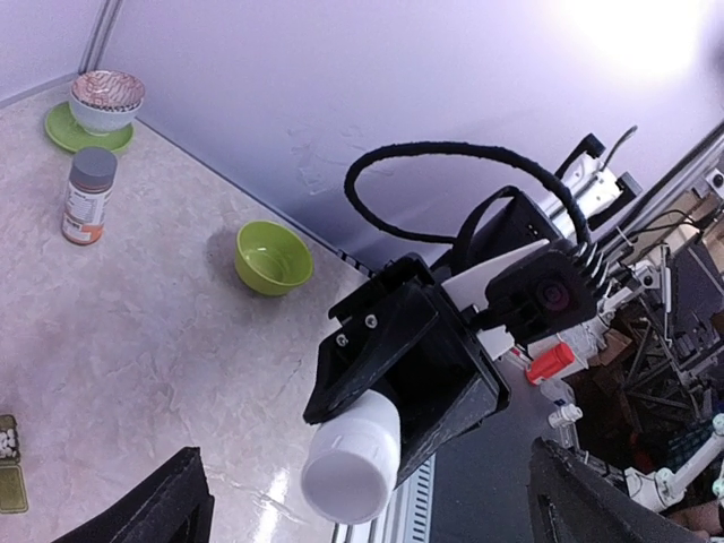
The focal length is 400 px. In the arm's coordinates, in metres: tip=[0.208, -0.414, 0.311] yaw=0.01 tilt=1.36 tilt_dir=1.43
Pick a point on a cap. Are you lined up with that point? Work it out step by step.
Cap: at (94, 166)
Going straight down, the gripper lands at: (317, 494)
Gap right in the image ~ -0.205 m
Gap up in the image ~ 0.289 m
Image right, in the arm's axes = (cos(yaw), sin(yaw)) = (cos(0.01), sin(0.01)) = (1.000, 0.010)
Image up, in the arm's axes = (-sin(yaw), cos(yaw)) = (-0.010, 1.000)
Move = gap right * image right + gap up * image up = -0.205 * (1.000, 0.010) + 0.289 * (-0.010, 1.000) = (-0.208, 0.287) m
New position = tip + move = (0.208, -0.414) + (-0.208, 0.287) = (0.000, -0.127) m
Distance to move = sqrt((-0.208)**2 + 0.287**2) = 0.354 m
Lined up (within 0.02 m)? 0.354 >= 0.02, so no
